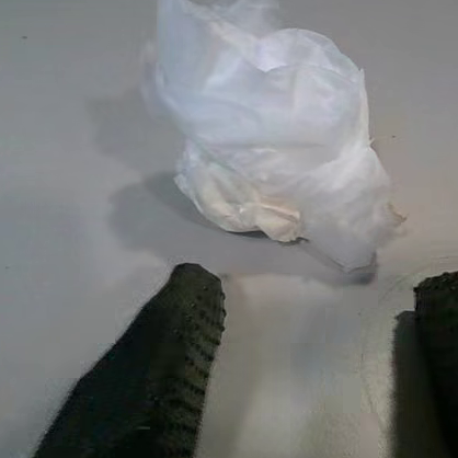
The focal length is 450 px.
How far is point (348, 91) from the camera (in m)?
0.093
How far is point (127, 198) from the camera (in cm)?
12.2
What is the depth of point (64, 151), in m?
0.128
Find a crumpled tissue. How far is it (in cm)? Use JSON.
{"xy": [270, 136], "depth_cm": 9.2}
